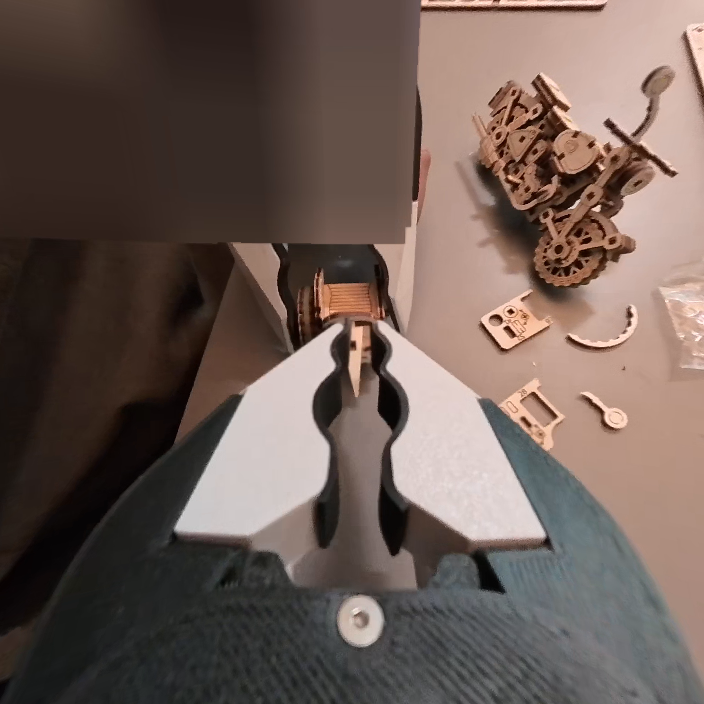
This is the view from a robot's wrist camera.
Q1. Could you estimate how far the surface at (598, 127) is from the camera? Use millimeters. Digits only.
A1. 235

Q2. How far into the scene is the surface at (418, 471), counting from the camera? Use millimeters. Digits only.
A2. 75

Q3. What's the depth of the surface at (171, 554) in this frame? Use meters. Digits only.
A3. 0.062

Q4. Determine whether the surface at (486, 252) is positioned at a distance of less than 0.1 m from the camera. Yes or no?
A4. No

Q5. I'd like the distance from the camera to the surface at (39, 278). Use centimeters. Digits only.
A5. 19.5

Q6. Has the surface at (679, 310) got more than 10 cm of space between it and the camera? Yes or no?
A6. Yes

